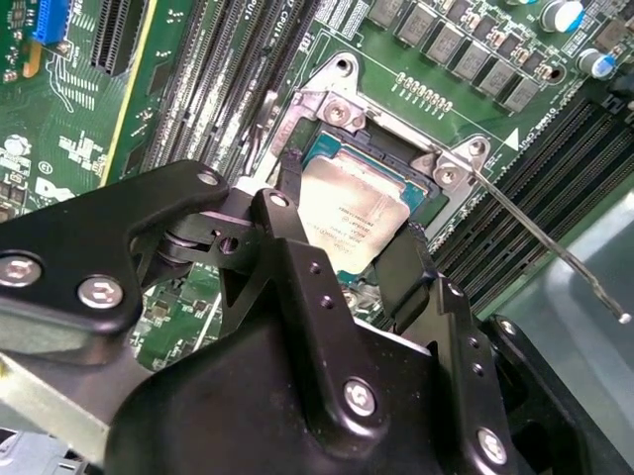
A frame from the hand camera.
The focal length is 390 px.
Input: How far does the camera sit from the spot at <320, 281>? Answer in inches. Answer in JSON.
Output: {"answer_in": 3.2}
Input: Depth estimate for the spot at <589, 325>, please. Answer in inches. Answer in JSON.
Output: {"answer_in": 5.7}
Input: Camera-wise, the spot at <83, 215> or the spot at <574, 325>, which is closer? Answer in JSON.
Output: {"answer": "spot at <83, 215>"}
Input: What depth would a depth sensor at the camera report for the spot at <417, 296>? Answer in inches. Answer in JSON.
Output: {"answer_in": 4.9}
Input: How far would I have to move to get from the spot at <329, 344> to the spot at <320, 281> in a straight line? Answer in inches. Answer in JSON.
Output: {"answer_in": 0.7}
